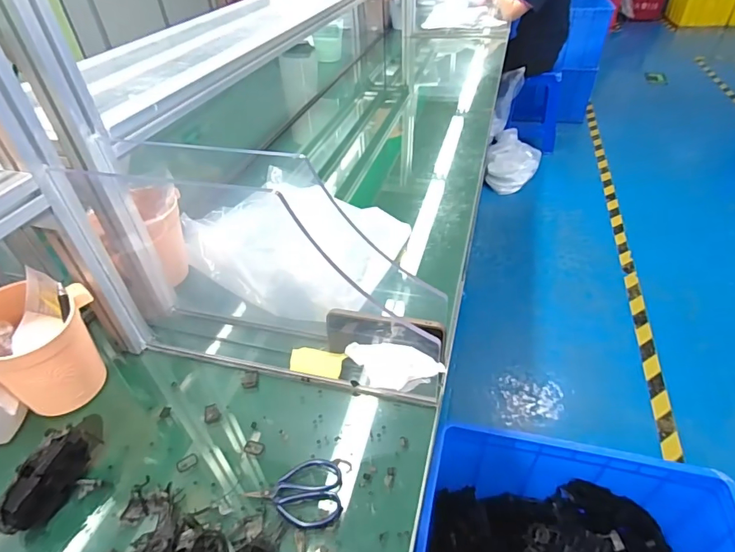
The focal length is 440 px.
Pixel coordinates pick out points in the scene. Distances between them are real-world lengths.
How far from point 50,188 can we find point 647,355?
1917mm

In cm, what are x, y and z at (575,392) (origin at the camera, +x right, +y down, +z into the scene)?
(71.2, 39.9, 150.6)

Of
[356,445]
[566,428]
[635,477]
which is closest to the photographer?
[356,445]

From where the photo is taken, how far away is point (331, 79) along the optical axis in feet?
6.916

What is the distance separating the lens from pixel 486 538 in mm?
1064

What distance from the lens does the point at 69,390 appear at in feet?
1.928

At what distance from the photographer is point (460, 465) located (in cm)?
113.0

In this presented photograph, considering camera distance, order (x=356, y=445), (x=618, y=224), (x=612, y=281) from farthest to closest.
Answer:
(x=618, y=224)
(x=612, y=281)
(x=356, y=445)

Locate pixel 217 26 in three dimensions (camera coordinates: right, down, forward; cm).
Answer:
(-37.4, -62.5, 110.3)

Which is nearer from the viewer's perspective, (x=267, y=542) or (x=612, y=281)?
(x=267, y=542)

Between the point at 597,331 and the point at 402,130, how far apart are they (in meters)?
1.556

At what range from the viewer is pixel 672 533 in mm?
1013

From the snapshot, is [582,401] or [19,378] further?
[582,401]

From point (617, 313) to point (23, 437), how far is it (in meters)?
1.929

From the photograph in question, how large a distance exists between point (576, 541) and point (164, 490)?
966 millimetres

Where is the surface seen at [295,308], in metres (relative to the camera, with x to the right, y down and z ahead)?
(-0.119, 0.054, 0.723)

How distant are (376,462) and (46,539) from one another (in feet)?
1.263

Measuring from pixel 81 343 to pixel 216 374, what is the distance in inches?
14.86

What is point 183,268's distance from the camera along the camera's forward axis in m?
0.814

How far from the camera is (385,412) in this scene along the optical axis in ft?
1.895

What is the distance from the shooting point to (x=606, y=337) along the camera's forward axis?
66.26 inches

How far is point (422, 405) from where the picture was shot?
1.927 ft

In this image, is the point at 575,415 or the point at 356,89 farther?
the point at 356,89
